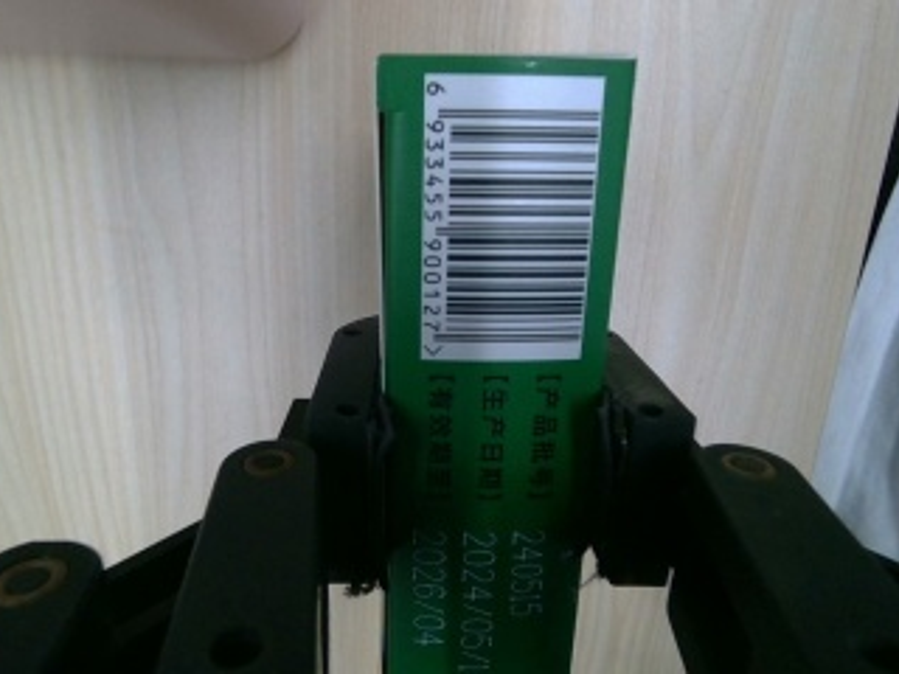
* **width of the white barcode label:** 0.8 inches
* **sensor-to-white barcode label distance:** 2.9 inches
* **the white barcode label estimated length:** 1.4 inches
